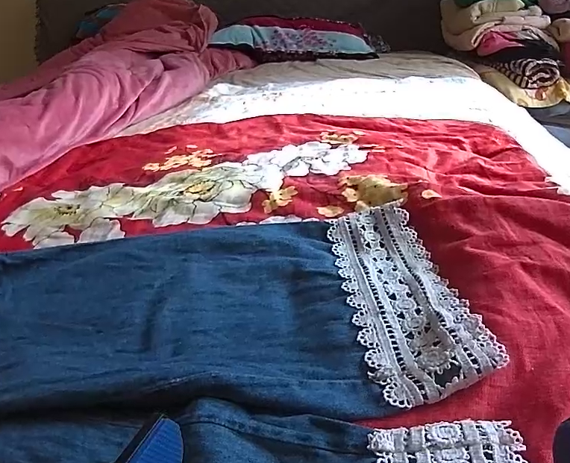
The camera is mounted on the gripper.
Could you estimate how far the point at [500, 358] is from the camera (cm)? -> 21.3 cm
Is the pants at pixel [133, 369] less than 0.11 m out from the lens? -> no
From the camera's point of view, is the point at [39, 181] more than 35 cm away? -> yes
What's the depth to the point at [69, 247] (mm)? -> 376 mm
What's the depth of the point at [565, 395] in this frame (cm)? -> 19.6 cm
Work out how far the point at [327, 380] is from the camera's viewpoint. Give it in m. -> 0.230 m
